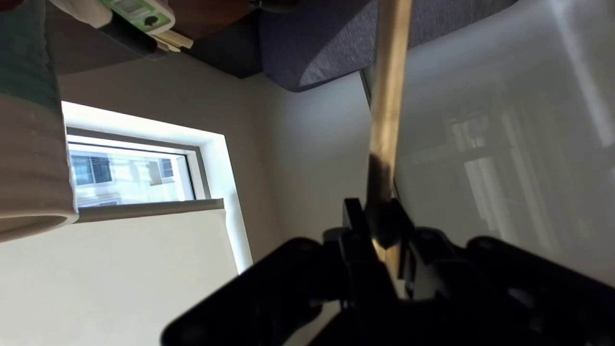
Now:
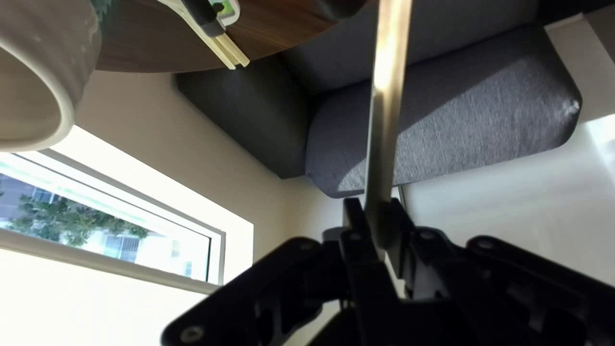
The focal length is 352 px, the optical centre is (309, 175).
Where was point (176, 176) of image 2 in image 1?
[134, 111]
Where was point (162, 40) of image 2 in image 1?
[94, 43]
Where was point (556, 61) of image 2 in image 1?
out of view
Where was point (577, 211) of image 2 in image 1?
[525, 70]
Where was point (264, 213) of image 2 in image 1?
[231, 121]
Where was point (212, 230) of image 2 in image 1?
[184, 148]
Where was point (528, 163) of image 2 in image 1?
[482, 25]
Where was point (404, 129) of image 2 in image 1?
[358, 12]
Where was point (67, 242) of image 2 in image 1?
hidden
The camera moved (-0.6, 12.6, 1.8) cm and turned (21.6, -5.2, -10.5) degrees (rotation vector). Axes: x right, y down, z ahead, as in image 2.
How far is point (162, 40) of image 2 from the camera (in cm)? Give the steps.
Same point in image 1: (94, 43)
Lens distortion: small
Without the rotation = (94, 43) rotated by (-21.6, 5.2, 10.5) degrees = (163, 154)
Parallax in y = 154 - 40 = 114 px
Pixels from centre = 154 - 175 = -21 px
Depth = (focal length * move down - pixels from centre * move ahead) / parallax = (352 * 12.6 - (-21) * 1.8) / 114 = (4435.2 - (-37.8)) / 114 = 4473 / 114 = 39.2 cm
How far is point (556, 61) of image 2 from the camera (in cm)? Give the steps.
Same point in image 1: out of view, so can't triangulate
Estimated depth: about 109.0 cm
